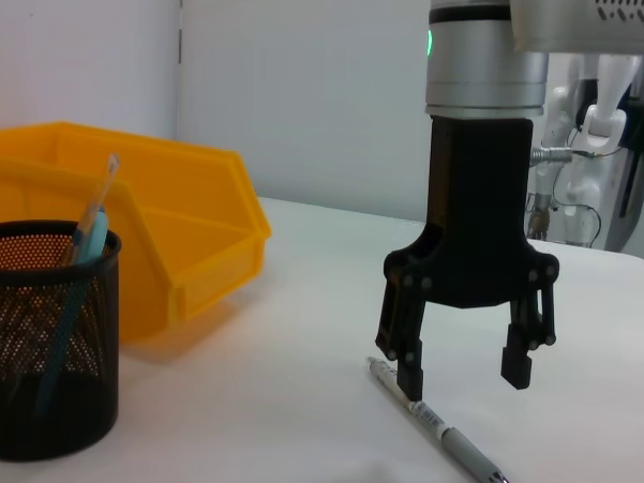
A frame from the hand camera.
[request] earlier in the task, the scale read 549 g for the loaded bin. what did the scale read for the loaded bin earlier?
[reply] 549 g
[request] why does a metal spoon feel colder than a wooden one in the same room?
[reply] metal conducts heat away from your hand faster than wood does.
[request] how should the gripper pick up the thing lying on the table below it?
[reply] close the fingers gently across its narrow width near the middle, then lift it straight up.
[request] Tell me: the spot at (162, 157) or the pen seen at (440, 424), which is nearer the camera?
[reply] the pen seen at (440, 424)
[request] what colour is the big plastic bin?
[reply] the bin is a yellow-orange colour.
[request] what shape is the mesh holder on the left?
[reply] a round, open-topped cylinder
